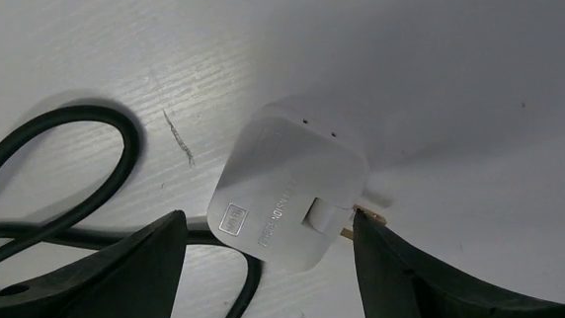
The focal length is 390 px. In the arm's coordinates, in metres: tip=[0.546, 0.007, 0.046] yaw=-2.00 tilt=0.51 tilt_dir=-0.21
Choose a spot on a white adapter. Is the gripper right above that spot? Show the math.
White adapter: at (294, 178)
Where the gripper would land: (273, 204)
Error right in the image ≈ 0.009 m
Error up in the image ≈ 0.012 m
Image right, in the arm's axes = (cos(yaw), sin(yaw)) = (cos(-2.00), sin(-2.00)) = (-0.416, -0.909)
Image up, in the arm's axes = (-sin(yaw), cos(yaw)) = (0.909, -0.416)
Move = error right · image right + error up · image up = 0.009 · (-0.416, -0.909) + 0.012 · (0.909, -0.416) = (0.007, -0.013) m
Goal = tip + move = (0.546, 0.007) + (0.007, -0.013) = (0.553, -0.006) m
Distance to move = √(0.007² + (-0.013)²) = 0.015 m
Lined up (within 0.02 m)? 0.015 < 0.02, so yes
